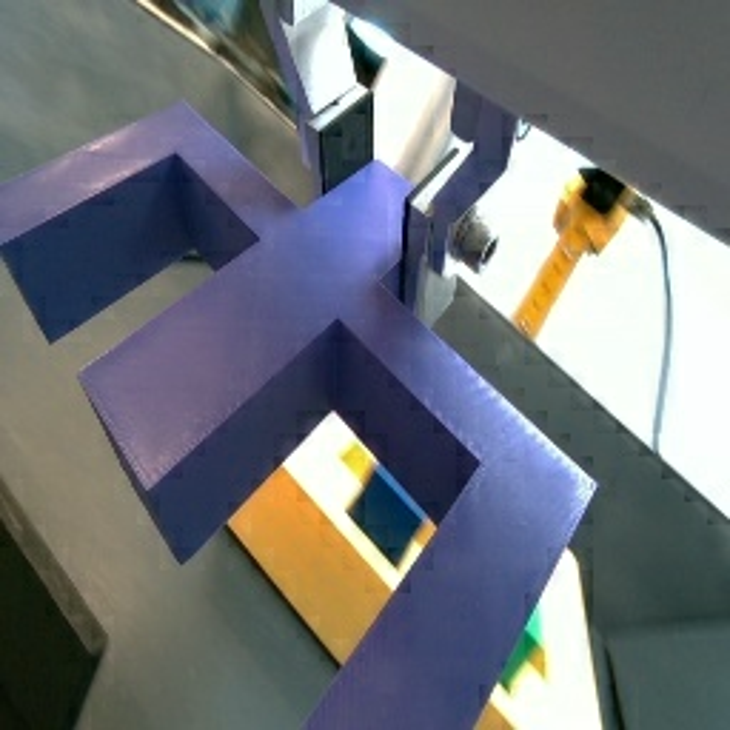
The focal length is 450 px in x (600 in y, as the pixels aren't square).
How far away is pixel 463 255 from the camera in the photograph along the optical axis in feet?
0.379

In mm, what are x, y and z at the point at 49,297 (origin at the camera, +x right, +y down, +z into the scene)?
(-89, -14, 128)

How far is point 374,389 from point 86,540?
0.183 meters

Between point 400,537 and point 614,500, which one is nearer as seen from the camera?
point 400,537

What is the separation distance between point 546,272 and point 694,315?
269 millimetres

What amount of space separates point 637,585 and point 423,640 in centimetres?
49.4

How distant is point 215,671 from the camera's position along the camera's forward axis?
20.9cm

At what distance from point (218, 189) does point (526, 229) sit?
0.607m

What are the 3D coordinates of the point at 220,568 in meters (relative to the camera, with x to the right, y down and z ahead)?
(-0.077, 0.087, 0.251)

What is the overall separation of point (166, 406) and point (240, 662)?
16.4 centimetres

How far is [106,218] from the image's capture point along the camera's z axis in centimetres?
13.0

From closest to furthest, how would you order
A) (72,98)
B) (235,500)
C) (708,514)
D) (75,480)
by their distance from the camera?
(235,500) < (75,480) < (72,98) < (708,514)

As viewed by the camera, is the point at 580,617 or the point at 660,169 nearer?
the point at 660,169

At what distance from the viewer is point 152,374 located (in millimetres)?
97

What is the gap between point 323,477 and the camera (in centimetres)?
26.5

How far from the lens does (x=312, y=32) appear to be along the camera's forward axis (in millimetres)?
119

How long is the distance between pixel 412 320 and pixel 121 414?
0.221 feet

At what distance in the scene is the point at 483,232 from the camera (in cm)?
11.3

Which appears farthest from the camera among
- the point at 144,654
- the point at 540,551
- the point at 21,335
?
the point at 21,335

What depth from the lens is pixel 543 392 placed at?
496mm

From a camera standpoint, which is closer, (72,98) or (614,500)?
(72,98)

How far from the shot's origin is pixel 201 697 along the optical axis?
197mm

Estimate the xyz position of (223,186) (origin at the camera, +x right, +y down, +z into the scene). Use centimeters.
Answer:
(-3.9, -4.0, 13.1)
